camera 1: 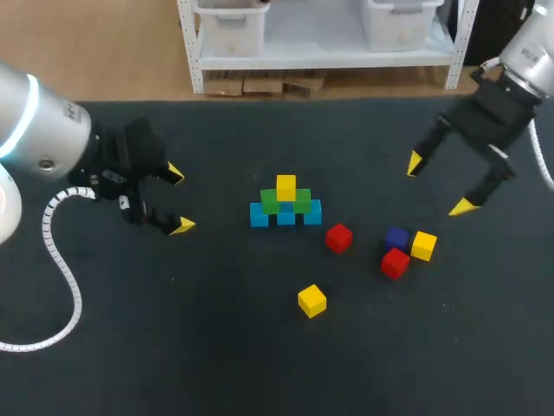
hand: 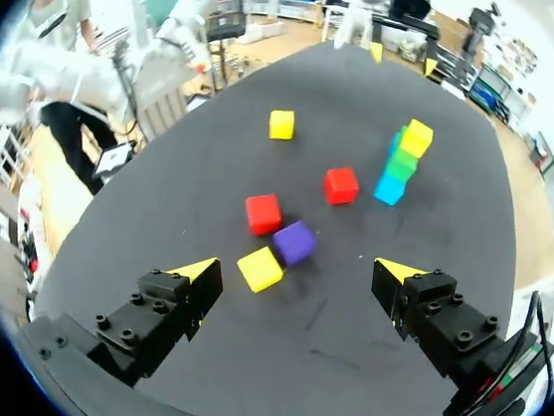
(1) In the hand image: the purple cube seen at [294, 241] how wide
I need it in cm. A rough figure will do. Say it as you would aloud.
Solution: Four centimetres.
